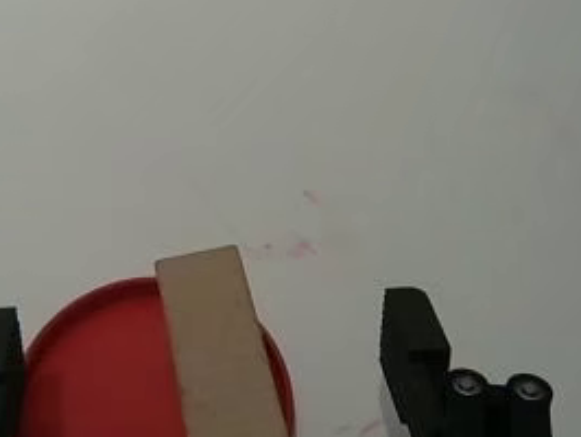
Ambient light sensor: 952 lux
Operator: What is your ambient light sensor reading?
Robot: My ambient light sensor reads 952 lux.
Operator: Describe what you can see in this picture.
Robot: A tan, flat-sided block lies across a round red object on a pale surface with faint pinkish smudges, between two black gripper fingers.
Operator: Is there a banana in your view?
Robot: No, there isn't.
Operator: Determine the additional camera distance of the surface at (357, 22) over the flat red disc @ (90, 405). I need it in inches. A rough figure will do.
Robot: 4
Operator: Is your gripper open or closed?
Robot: My gripper is open, with its fingers spread wide apart.
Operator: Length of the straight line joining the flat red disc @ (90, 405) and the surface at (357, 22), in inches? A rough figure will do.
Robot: 6
